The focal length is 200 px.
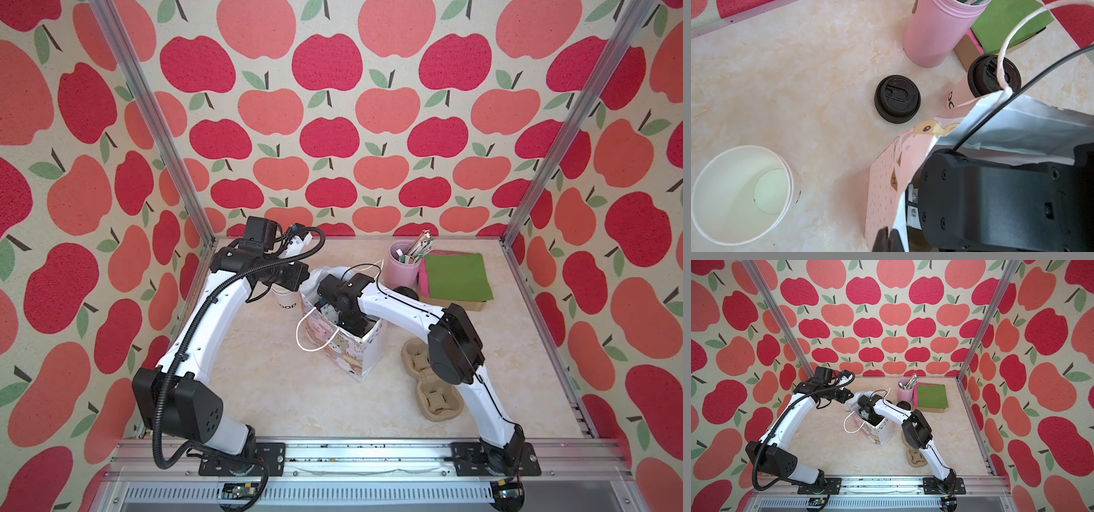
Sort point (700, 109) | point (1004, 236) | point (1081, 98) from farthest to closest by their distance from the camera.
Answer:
point (1081, 98), point (700, 109), point (1004, 236)

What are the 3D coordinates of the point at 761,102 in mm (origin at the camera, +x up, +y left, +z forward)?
(38, 229, 338)

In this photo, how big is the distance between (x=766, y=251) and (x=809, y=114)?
0.21 m

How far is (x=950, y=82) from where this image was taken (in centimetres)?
43.6

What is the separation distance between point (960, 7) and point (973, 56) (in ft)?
0.50

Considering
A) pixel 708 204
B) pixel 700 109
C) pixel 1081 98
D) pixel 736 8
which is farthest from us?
pixel 1081 98

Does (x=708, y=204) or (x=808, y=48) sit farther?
(x=808, y=48)

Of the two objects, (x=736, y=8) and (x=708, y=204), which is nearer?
(x=708, y=204)

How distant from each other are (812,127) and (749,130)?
0.10 m

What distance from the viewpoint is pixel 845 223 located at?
320mm

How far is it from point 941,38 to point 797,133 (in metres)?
0.29

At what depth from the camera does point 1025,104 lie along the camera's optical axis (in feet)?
0.42

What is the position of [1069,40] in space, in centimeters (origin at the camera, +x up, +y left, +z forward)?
(22.1, -49.4, 56.3)

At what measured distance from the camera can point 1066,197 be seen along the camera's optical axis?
104 millimetres

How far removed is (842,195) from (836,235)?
0.189ft

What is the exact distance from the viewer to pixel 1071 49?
555 mm

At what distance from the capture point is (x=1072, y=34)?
2.024 ft

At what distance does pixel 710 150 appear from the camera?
0.994 feet

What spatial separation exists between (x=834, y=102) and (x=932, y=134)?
0.29 meters

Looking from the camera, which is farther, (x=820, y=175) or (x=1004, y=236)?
(x=820, y=175)

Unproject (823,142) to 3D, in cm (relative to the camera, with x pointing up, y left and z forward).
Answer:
(-2.7, 12.3, 34.4)

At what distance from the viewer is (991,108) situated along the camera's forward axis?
12.6cm

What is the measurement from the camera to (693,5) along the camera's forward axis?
315 millimetres
